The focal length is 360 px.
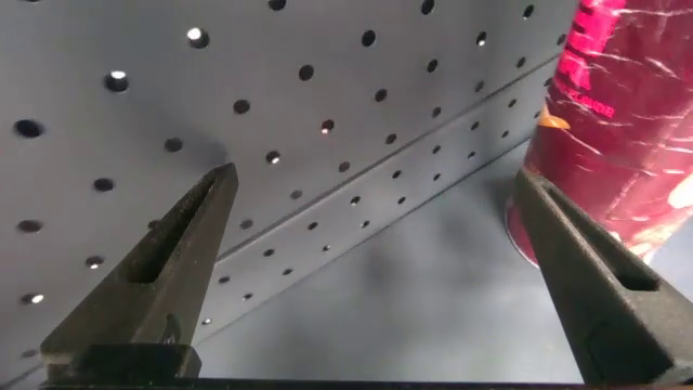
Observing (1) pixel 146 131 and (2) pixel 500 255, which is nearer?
(1) pixel 146 131

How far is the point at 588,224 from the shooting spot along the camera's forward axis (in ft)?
0.31

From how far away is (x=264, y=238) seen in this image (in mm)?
161

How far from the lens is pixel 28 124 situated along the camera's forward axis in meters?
0.09

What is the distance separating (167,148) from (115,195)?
0.076 feet

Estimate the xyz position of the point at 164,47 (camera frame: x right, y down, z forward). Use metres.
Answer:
(-0.047, -0.040, 0.091)

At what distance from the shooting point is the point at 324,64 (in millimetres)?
117

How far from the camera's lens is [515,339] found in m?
0.17

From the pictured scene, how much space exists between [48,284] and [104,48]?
0.292 ft

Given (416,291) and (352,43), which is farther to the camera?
(416,291)

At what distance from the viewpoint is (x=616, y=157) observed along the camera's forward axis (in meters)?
0.13

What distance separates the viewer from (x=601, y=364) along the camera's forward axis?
80mm

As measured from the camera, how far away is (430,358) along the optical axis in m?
0.17

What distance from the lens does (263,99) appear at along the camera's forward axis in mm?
115

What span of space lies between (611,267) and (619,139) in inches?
2.37

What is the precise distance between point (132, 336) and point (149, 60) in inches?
2.68

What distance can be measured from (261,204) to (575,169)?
5.03 inches

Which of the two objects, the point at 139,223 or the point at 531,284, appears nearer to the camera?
the point at 139,223

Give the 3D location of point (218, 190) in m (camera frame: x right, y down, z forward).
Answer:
(-0.039, -0.003, 0.109)

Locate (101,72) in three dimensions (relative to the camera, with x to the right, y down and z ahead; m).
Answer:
(-0.061, -0.032, 0.088)

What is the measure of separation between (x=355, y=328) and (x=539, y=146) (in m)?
0.12
